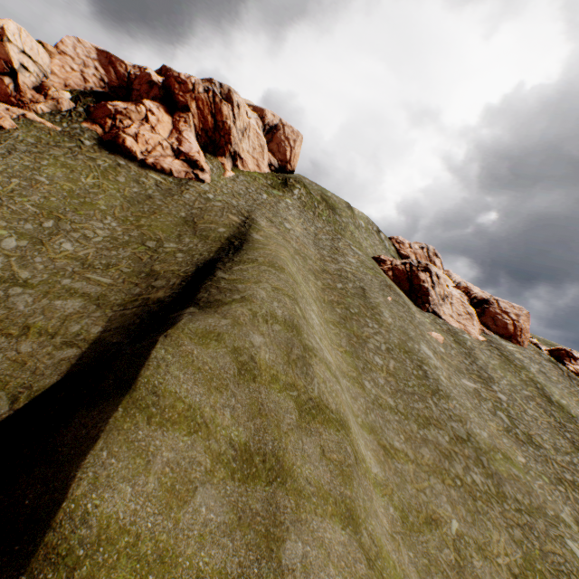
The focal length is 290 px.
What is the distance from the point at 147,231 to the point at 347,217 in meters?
37.8

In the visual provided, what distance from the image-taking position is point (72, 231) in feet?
73.3

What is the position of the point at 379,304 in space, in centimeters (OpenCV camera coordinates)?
(985, 163, 3169)

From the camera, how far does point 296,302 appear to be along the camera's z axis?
18.7m

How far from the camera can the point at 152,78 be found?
39938 millimetres

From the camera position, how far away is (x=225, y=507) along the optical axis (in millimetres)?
8602

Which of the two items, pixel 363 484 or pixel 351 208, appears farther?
pixel 351 208

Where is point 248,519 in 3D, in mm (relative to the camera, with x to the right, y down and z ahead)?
(-1234, 6903, 8680)

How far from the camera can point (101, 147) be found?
3262cm

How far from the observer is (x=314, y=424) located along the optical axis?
40.9 feet

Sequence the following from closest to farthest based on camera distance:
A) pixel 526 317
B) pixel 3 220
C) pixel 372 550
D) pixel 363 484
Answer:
pixel 372 550 < pixel 363 484 < pixel 3 220 < pixel 526 317

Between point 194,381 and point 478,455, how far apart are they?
2017cm

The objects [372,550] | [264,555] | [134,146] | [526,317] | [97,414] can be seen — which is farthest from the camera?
[526,317]

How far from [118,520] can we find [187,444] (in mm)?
2390

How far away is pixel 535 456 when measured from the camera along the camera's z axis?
2273 centimetres

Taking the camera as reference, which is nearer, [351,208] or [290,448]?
[290,448]

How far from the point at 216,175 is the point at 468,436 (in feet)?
134

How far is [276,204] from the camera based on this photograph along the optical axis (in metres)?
42.7

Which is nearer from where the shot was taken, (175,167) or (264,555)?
(264,555)

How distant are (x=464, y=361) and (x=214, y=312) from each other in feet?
95.5

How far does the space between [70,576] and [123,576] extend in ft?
3.48

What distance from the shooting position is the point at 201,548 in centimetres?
762

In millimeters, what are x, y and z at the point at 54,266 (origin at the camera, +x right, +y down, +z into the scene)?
(-15547, -1528, 19172)
